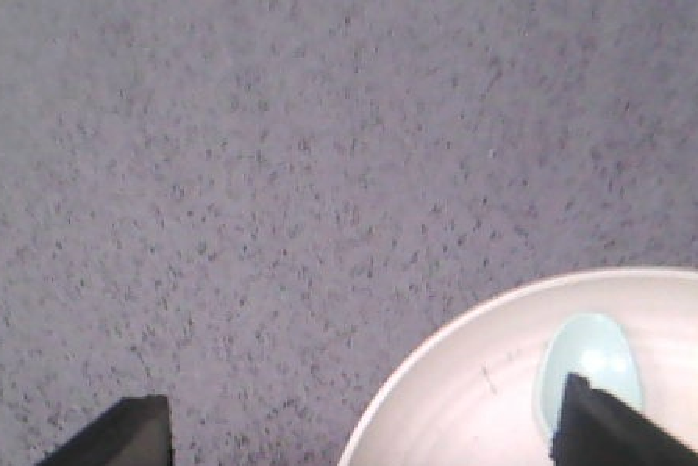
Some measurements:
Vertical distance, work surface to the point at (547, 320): 1.6 cm
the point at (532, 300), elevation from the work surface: 2.4 cm
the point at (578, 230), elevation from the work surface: 0.0 cm
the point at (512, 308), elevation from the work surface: 2.4 cm
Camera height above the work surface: 25.3 cm
